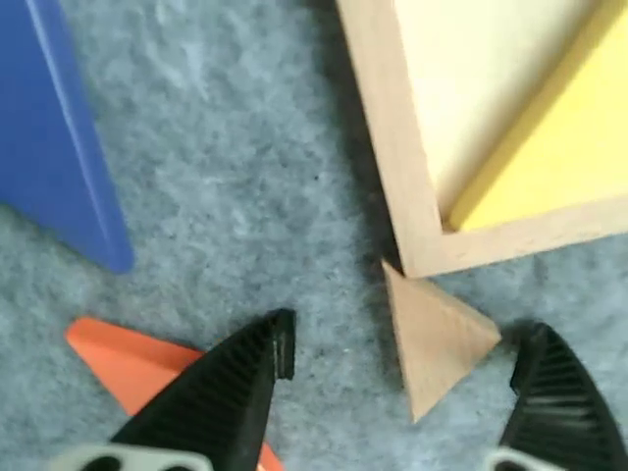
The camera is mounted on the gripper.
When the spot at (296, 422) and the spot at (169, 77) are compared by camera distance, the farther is the spot at (296, 422).
